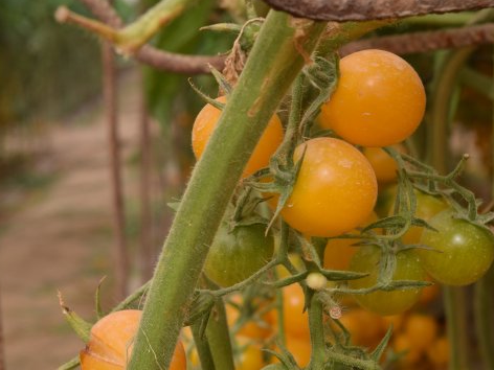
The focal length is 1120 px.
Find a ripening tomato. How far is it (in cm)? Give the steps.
Location: (375, 99)
Edge pixels: (332, 129), (416, 72)
Span in the image = sqrt((416 - 332)^2 + (129 - 72)^2) = 102 px
Real span: about 2.9 cm
Distance = focal length * real span / span in the image = 1120 * 2.9 / 102 = 31.8 cm
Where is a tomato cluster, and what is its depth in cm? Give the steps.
Location: (337, 216)
Edge pixels: (306, 364), (372, 50)
Span in the image = sqrt((372 - 306)^2 + (364 - 50)^2) = 321 px
Real span: about 9.5 cm
Distance = focal length * real span / span in the image = 1120 * 9.5 / 321 = 33.1 cm
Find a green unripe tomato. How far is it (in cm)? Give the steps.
Location: (456, 250)
Edge pixels: (423, 233), (489, 267)
Span in the image = sqrt((489 - 423)^2 + (267 - 233)^2) = 74 px
Real span: about 2.3 cm
Distance = focal length * real span / span in the image = 1120 * 2.3 / 74 = 34.8 cm
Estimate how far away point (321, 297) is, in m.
0.315
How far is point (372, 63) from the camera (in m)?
0.319
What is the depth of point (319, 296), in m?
0.316
